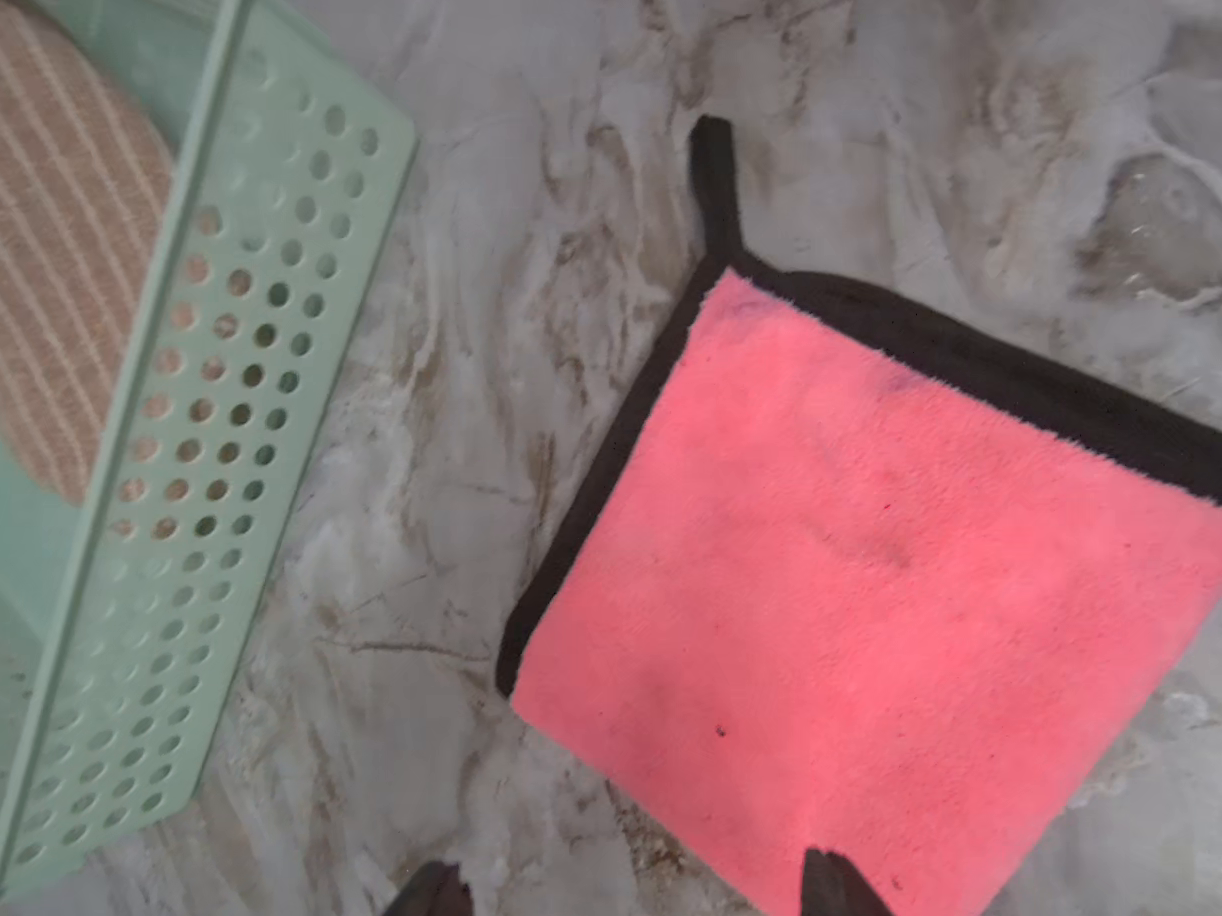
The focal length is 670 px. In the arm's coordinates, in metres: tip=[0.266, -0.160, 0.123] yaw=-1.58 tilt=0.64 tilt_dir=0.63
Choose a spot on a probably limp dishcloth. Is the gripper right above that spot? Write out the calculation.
Probably limp dishcloth: at (893, 558)
Where the gripper would land: (789, 698)
Gap right in the picture ~ 0.028 m
Gap up in the picture ~ 0.037 m
Picture right, in the arm's axes = (cos(yaw), sin(yaw)) = (cos(-1.58), sin(-1.58)) = (-0.009, -1.000)
Picture up, in the arm's axes = (-sin(yaw), cos(yaw)) = (1.000, -0.009)
Move = gap right * picture right + gap up * picture up = 0.028 * (-0.009, -1.000) + 0.037 * (1.000, -0.009) = (0.037, -0.028) m
Target = tip + move = (0.266, -0.160) + (0.037, -0.028) = (0.303, -0.188) m
Distance to move = sqrt(0.037**2 + (-0.028)**2) = 0.046 m
Lined up (within 0.02 m)? 0.046 >= 0.02, so no
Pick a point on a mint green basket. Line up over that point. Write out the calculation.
Mint green basket: at (73, 617)
Where the gripper would land: (789, 698)
Gap right in the picture ~ -0.221 m
Gap up in the picture ~ 0.019 m
Picture right, in the arm's axes = (cos(yaw), sin(yaw)) = (cos(-1.58), sin(-1.58)) = (-0.009, -1.000)
Picture up, in the arm's axes = (-sin(yaw), cos(yaw)) = (1.000, -0.009)
Move = gap right * picture right + gap up * picture up = -0.221 * (-0.009, -1.000) + 0.019 * (1.000, -0.009) = (0.021, 0.221) m
Target = tip + move = (0.266, -0.160) + (0.021, 0.221) = (0.287, 0.061) m
Distance to move = sqrt(0.021**2 + 0.221**2) = 0.222 m
Lined up to begin with (within 0.02 m)? 0.222 >= 0.02, so no
